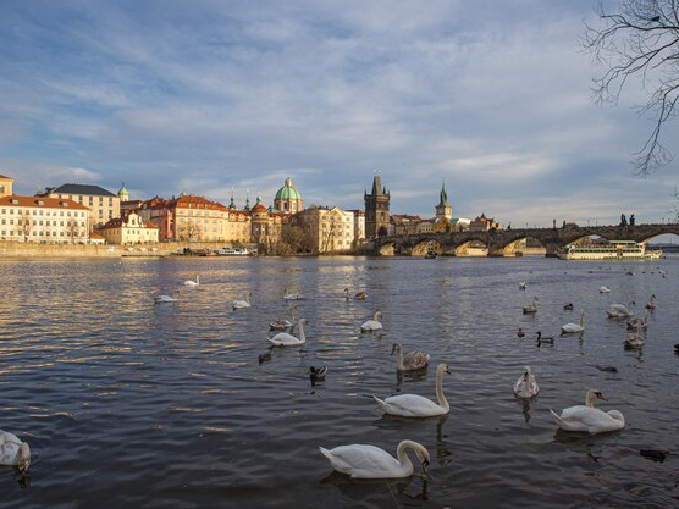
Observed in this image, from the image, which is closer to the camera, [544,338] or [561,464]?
[561,464]

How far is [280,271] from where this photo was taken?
63.4 metres

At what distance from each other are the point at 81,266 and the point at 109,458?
69490mm

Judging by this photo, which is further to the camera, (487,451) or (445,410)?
(445,410)

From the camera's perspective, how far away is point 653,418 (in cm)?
911

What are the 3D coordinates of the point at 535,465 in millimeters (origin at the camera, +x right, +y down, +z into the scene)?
(2642, 2848, 7269)

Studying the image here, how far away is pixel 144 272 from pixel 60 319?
38107mm

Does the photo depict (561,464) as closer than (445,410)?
Yes

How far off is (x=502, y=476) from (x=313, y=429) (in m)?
2.98

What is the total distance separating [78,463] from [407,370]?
7131mm

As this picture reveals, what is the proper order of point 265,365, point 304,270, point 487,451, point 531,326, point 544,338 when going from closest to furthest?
point 487,451 → point 265,365 → point 544,338 → point 531,326 → point 304,270

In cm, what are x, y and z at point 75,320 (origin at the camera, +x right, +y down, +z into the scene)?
(-1000, 250, 2094)

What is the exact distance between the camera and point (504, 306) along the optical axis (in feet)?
88.6

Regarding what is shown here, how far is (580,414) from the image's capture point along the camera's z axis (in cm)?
842

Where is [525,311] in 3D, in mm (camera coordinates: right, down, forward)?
(8225, 2540, 23830)

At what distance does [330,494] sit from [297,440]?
5.74ft

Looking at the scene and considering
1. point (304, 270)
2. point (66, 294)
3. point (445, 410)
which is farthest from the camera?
point (304, 270)

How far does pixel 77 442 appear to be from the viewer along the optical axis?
7993 mm

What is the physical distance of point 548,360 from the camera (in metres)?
13.8

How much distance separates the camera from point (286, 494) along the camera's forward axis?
641 cm

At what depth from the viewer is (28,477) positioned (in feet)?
22.3

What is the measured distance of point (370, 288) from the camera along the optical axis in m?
39.2

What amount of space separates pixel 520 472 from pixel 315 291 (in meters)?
29.9
